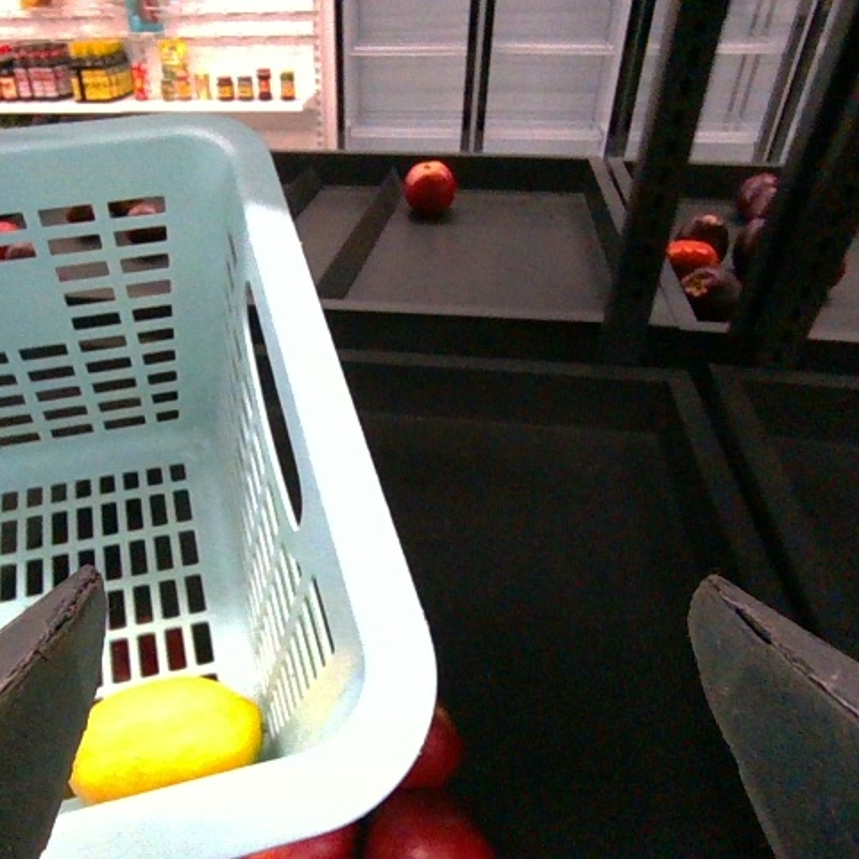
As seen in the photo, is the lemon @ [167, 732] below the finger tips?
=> Yes.
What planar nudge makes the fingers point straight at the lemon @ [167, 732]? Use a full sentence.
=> Relative to where the gripper currently aims, the lemon @ [167, 732] lies 8 centimeters to the left and 18 centimeters down.
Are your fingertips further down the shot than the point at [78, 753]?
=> No.
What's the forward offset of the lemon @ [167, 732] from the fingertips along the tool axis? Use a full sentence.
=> The axial distance from the jaws to the lemon @ [167, 732] is 11 centimeters.
